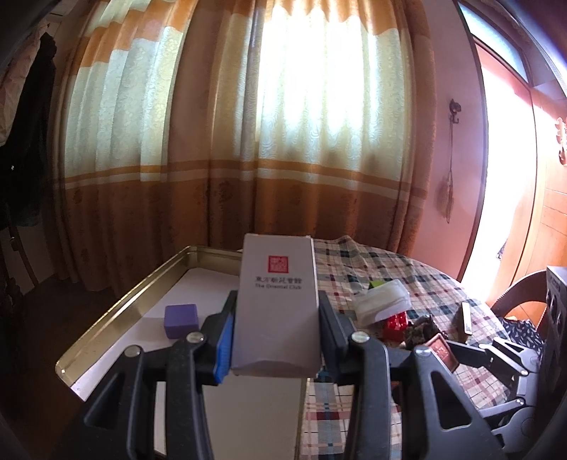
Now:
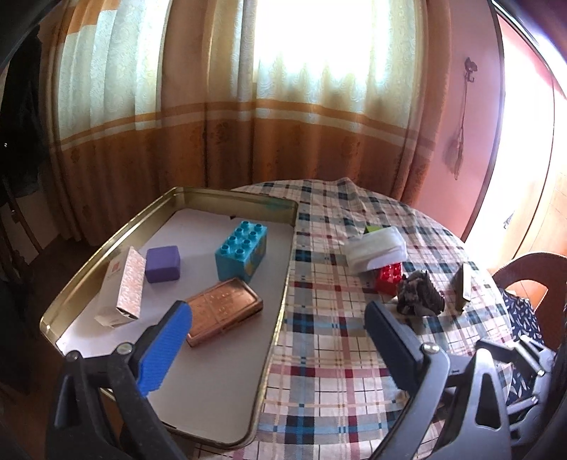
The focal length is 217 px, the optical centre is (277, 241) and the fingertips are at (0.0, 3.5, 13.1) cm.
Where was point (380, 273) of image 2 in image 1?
[387, 323]
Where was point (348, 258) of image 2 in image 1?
[357, 313]
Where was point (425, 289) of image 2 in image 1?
[430, 332]
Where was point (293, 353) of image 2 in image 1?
[317, 401]
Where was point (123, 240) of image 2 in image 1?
[141, 295]
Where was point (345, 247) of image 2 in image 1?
[353, 302]
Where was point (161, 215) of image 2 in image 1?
[174, 273]
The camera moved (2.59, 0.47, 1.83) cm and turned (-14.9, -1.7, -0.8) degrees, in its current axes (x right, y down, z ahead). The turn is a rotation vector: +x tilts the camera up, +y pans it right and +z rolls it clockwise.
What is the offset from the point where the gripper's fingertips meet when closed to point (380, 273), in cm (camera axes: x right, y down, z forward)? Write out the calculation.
Same point in image 1: (387, 323)
Lens distortion: too large to triangulate
Depth ≈ 24.3 cm
Right of the camera ≈ 12.6 cm
Down from the camera ≈ 3.9 cm
Offset = (right, down, depth) - fingertips = (12.6, 3.9, 24.3) - (0.0, 3.5, 13.1) = (12.6, 0.4, 11.2) cm
Would the fingertips close on that exact spot? no
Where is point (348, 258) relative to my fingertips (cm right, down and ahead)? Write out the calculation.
Same point in image 1: (357, 313)
Lens distortion: too large to triangulate
Depth ≈ 25.9 cm
Right of the camera ≈ 8.9 cm
Down from the camera ≈ 2.1 cm
Offset = (right, down, depth) - fingertips = (8.9, 2.1, 25.9) - (0.0, 3.5, 13.1) = (8.9, -1.4, 12.8) cm
Would the fingertips close on that exact spot? no
